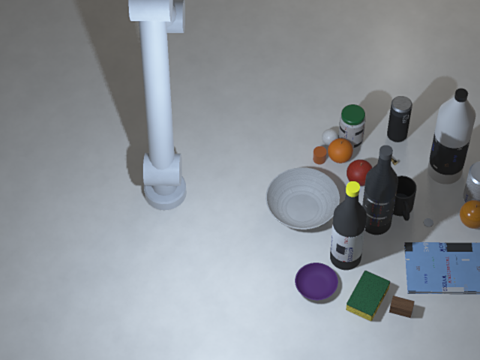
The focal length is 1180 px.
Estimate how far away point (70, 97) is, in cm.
314.3
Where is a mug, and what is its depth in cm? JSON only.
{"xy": [405, 197], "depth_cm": 285.0}
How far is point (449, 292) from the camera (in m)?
2.785
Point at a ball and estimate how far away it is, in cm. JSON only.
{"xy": [329, 136], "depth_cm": 300.6}
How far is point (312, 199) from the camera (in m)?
2.940
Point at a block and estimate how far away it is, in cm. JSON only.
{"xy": [401, 307], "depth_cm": 273.3}
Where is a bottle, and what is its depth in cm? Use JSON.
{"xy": [451, 139], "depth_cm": 280.9}
